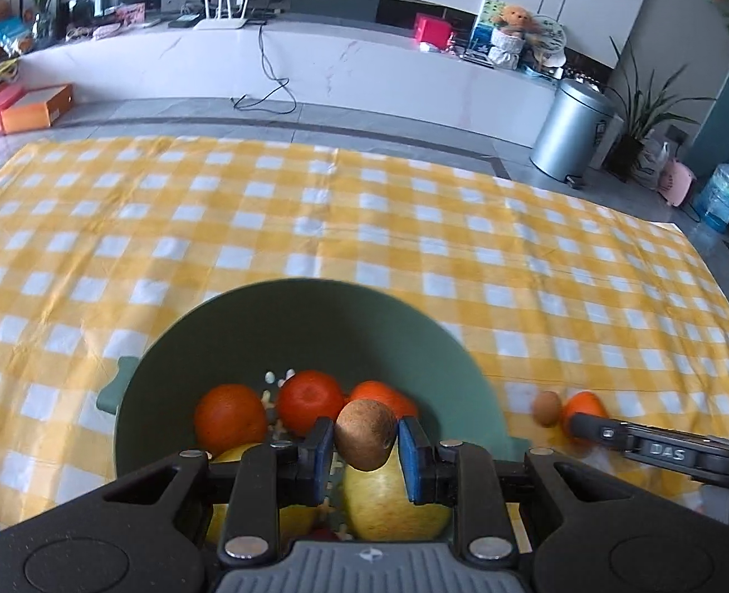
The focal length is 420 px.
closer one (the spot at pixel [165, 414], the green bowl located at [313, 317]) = the spot at pixel [165, 414]
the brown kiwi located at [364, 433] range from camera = 0.13 m
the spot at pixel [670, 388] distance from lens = 0.35 m
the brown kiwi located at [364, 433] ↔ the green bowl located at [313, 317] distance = 0.14 m
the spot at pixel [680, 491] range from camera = 0.27 m
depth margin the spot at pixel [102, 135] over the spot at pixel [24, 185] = 0.84 m
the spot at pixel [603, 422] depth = 0.24 m
